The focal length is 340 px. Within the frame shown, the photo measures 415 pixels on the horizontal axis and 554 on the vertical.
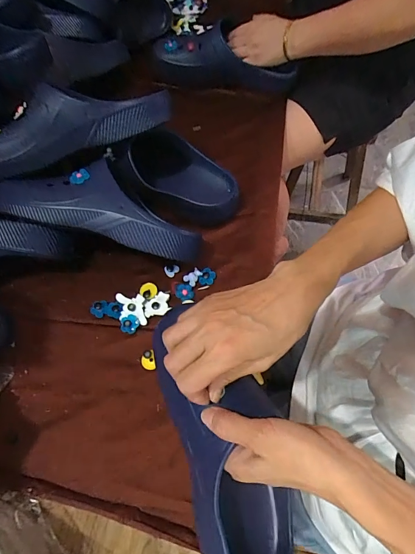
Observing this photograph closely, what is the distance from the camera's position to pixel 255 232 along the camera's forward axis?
20.23 inches

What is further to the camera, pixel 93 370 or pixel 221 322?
pixel 93 370

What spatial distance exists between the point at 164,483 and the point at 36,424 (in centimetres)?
17.8

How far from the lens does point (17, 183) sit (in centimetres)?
44.8

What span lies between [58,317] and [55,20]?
20.90 inches

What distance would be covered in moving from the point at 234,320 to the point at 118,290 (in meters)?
0.291

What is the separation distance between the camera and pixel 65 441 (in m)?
0.407

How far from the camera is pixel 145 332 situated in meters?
0.455

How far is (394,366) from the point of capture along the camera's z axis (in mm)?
308

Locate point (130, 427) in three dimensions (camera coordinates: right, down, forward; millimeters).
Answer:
(-91, 178, 402)

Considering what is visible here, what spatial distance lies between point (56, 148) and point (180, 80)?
374 millimetres

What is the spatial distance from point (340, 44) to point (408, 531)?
635 millimetres

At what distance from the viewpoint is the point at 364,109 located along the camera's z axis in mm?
663

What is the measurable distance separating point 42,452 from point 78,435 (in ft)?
0.149

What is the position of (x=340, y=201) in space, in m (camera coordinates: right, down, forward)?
(0.542, -0.306, 1.386)

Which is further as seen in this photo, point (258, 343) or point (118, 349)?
point (118, 349)

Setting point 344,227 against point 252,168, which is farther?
point 252,168

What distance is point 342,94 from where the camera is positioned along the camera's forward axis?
641mm

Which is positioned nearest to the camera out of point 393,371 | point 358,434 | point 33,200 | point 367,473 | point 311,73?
point 367,473

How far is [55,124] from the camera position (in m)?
0.437

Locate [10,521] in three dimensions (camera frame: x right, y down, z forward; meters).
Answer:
(-0.201, 0.249, 0.347)

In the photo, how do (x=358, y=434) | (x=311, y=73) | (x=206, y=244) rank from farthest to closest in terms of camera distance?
(x=311, y=73) > (x=206, y=244) > (x=358, y=434)

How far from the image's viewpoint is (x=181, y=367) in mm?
267
